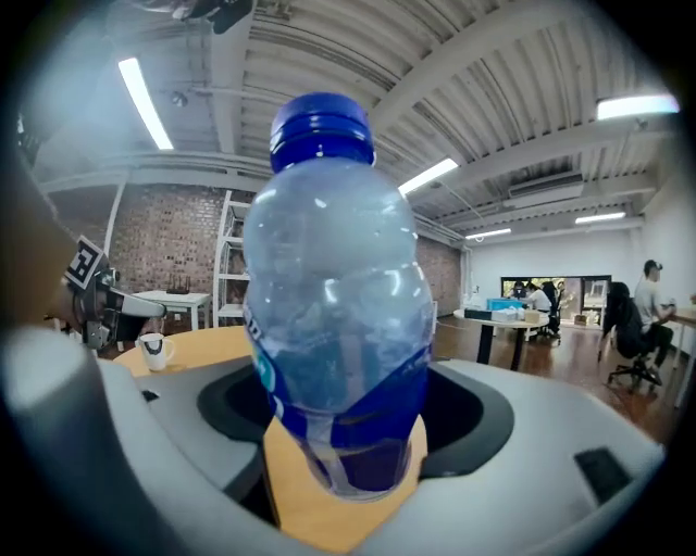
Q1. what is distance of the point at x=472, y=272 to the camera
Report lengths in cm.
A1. 470.0 cm

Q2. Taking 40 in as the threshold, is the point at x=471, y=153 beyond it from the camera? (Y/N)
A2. Y

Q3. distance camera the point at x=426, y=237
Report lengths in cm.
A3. 428.2 cm

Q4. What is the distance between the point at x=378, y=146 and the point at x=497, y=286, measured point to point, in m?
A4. 5.109 m

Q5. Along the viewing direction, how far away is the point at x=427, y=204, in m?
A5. 3.520 m

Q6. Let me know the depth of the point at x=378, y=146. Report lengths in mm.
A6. 1965 mm

